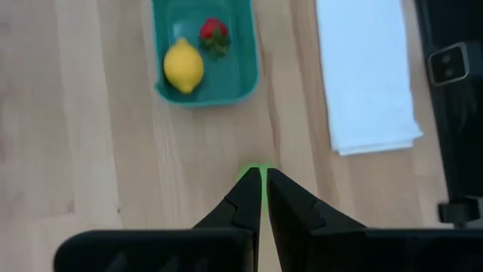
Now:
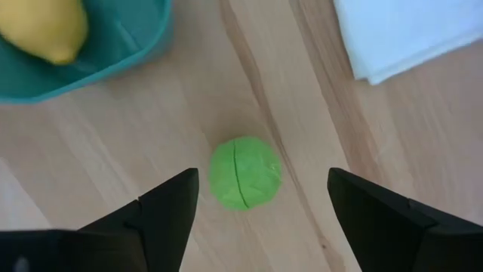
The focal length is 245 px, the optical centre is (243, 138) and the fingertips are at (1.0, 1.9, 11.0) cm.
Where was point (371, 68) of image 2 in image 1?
[341, 145]
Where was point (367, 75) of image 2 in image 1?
[338, 149]
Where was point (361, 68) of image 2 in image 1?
[336, 144]
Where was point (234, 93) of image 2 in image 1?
[262, 140]
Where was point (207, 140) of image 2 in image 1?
[238, 162]
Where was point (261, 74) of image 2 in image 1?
[280, 134]
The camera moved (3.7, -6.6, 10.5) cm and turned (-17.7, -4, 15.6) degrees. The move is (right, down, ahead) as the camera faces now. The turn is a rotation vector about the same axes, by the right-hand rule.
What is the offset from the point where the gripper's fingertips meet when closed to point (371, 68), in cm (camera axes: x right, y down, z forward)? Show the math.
Match in image 1: (341, 145)
Lens distortion: small
Corrected for the turn = (341, 145) rotated by (17.7, 4, -15.6) degrees = (355, 35)
Parallax in y = 35 - 68 = -33 px
Pixels from centre = 35 - 138 = -103 px
Depth = (focal length × move down - pixels from centre × move ahead) / parallax = (245 × (-6.6) - (-103) × 10.5) / (-33) = (-1617 - (-1081.5)) / (-33) = -535.5 / (-33) = 16.2 cm
Right of the camera = (x - centre x) × depth / focal length = (371 - 243) × 16.2 / 245 = 8.5 cm
Down from the camera = (y - centre y) × depth / focal length = (68 - 138) × 16.2 / 245 = -4.6 cm
Offset = (right, down, depth) - fingertips = (8.5, -4.6, 16.2) - (1.0, 1.9, 11.0) = (7.5, -6.5, 5.2) cm
Between the fingers? no
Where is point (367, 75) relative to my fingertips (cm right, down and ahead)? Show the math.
Match in image 1: (338, 149)
Lens distortion: small
Corrected for the turn = (338, 149) rotated by (17.7, 4, -15.6) degrees = (352, 40)
Parallax in y = 40 - 75 = -35 px
Pixels from centre = 40 - 138 = -98 px
Depth = (focal length × move down - pixels from centre × move ahead) / parallax = (245 × (-6.6) - (-98) × 10.5) / (-35) = (-1617 - (-1029)) / (-35) = -588 / (-35) = 16.8 cm
Right of the camera = (x - centre x) × depth / focal length = (367 - 243) × 16.8 / 245 = 8.5 cm
Down from the camera = (y - centre y) × depth / focal length = (75 - 138) × 16.8 / 245 = -4.3 cm
Offset = (right, down, depth) - fingertips = (8.5, -4.3, 16.8) - (1.0, 1.9, 11.0) = (7.5, -6.2, 5.8) cm
Between the fingers? no
